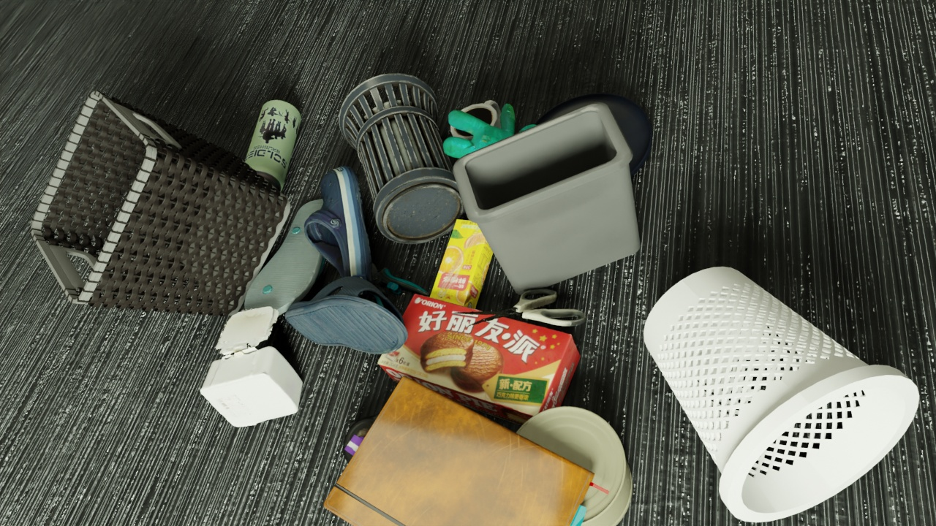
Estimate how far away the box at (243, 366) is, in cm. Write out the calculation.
Edges: (251, 308), (251, 425)
Actual size across the view ≈ 16.4 cm
Size in pixels = 425 - 308 = 117 px
Focal length ≈ 670 px
Depth = focal length · actual size / size in pixels = 670 · 16.4 / 117 = 93.9 cm
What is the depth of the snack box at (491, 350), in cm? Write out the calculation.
Edges: (384, 354), (560, 405)
Actual size across the view ≈ 23.3 cm
Size in pixels = √((560 - 384)² + (405 - 354)²) = 183 px
Depth = focal length · actual size / size in pixels = 670 · 23.3 / 183 = 85.3 cm
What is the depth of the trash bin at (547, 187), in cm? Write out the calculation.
Edges: (468, 217), (632, 152)
Actual size across the view ≈ 22.1 cm
Size in pixels = √((632 - 468)² + (217 - 152)²) = 176 px
Depth = focal length · actual size / size in pixels = 670 · 22.1 / 176 = 84.1 cm
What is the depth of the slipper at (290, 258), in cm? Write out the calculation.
Edges: (320, 199), (248, 309)
Actual size across the view ≈ 21.1 cm
Size in pixels = √((320 - 248)² + (309 - 199)²) = 131 px
Depth = focal length · actual size / size in pixels = 670 · 21.1 / 131 = 107.9 cm
